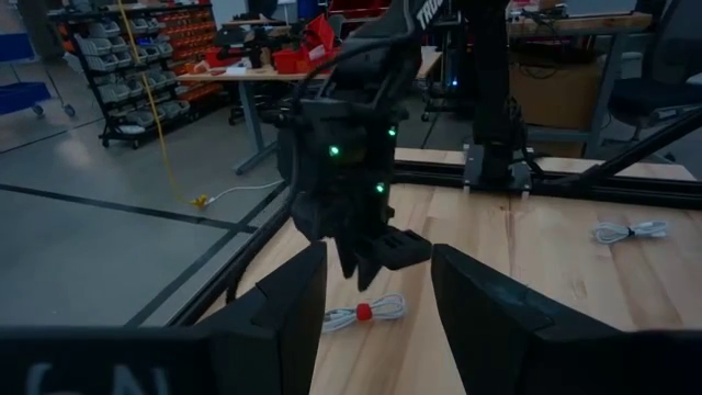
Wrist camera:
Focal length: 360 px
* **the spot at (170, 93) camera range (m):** 4.8
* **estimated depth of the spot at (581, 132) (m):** 2.0
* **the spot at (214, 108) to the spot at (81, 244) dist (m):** 3.3
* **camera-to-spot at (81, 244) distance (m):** 2.5
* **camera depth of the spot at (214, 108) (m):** 5.3
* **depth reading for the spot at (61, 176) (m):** 3.6
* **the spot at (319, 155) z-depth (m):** 0.3
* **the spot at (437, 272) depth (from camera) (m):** 0.1
